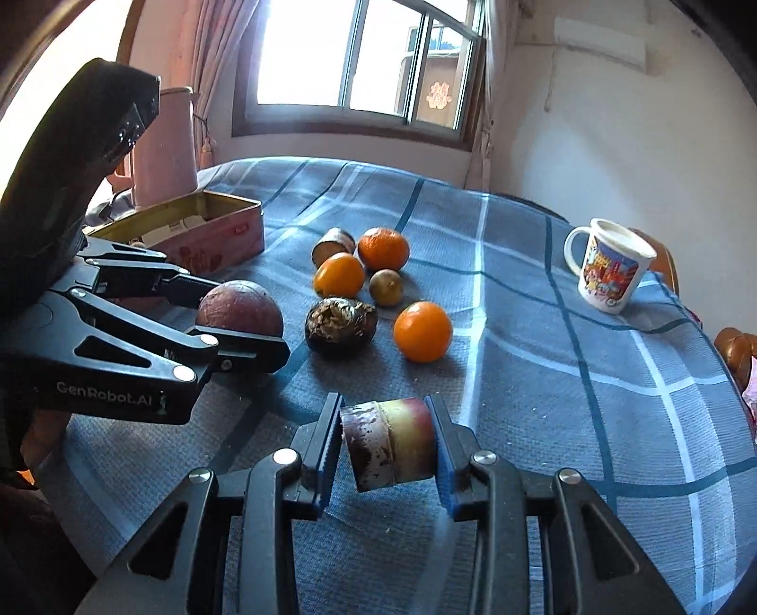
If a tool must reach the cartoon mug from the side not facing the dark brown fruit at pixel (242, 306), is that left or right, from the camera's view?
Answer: right
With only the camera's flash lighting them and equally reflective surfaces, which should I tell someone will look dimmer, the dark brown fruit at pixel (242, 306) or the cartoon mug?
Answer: the cartoon mug
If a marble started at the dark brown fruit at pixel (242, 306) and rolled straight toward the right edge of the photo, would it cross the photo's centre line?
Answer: yes
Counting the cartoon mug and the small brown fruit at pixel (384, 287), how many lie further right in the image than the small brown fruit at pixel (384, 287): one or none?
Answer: one
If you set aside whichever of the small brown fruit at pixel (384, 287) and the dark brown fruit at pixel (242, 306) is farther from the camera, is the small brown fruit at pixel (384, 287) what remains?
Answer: no
